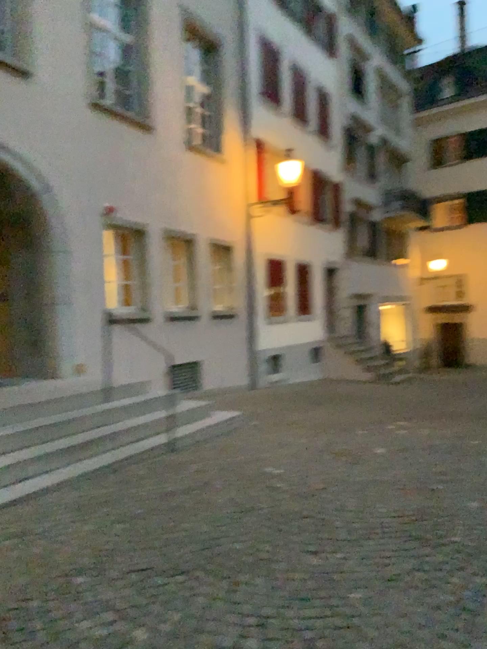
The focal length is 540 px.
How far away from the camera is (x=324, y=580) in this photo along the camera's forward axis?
2957mm

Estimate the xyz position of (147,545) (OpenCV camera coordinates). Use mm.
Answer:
(-587, 1401, 3338)

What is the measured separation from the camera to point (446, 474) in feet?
16.1

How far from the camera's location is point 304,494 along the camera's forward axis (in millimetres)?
4398

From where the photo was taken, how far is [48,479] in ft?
14.4

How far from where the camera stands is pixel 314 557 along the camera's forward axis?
3238 millimetres

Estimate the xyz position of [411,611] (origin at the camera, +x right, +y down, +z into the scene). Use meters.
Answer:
(0.83, 1.44, 2.67)

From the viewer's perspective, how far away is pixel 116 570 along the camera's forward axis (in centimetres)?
299

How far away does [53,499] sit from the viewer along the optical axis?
13.3 feet

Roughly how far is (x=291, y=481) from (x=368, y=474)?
75cm

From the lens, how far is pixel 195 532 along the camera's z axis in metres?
3.56

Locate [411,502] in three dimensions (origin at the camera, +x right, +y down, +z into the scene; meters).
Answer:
(1.31, 1.44, 4.23)

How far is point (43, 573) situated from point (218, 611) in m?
1.01

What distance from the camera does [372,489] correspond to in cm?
452
